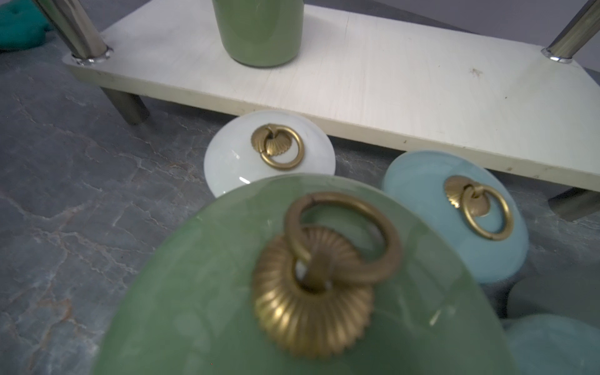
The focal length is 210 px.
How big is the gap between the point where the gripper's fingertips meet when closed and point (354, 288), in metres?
0.052

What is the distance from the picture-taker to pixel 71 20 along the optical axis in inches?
6.04

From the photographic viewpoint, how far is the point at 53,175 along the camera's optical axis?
0.191 m

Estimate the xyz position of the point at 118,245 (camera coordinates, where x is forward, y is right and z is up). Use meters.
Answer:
(0.165, -0.144, -0.046)

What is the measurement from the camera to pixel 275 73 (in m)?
0.187

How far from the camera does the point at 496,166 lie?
0.164 metres

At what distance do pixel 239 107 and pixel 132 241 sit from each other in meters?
0.131

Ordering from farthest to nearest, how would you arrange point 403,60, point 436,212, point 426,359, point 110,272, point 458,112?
point 403,60, point 458,112, point 110,272, point 436,212, point 426,359

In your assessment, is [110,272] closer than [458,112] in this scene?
Yes

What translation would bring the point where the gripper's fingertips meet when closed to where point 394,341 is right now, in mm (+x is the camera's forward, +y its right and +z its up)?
(-45, 22, 15)

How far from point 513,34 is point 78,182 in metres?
0.717

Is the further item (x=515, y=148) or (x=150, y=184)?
(x=150, y=184)

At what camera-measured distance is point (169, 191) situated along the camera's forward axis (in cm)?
19.2

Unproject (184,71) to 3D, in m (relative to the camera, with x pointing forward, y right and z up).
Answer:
(0.179, -0.100, 0.088)

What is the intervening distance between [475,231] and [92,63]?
28.7cm

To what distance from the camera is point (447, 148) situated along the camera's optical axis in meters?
0.161

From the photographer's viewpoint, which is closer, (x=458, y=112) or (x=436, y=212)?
(x=436, y=212)

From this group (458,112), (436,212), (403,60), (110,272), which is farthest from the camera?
(403,60)

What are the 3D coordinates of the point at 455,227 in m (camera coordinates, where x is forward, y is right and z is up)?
(0.099, 0.073, -0.020)

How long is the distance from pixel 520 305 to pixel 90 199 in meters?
0.346

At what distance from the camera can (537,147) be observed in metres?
0.162

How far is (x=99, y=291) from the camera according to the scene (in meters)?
0.148

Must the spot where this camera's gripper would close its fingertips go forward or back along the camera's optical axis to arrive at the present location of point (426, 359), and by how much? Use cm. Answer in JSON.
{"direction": "back", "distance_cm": 4.7}

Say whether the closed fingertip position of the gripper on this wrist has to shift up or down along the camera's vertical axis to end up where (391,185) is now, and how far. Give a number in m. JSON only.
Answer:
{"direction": "up", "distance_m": 0.049}

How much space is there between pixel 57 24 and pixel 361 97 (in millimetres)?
232

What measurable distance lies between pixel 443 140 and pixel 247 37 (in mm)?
170

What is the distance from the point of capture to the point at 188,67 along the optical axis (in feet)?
0.598
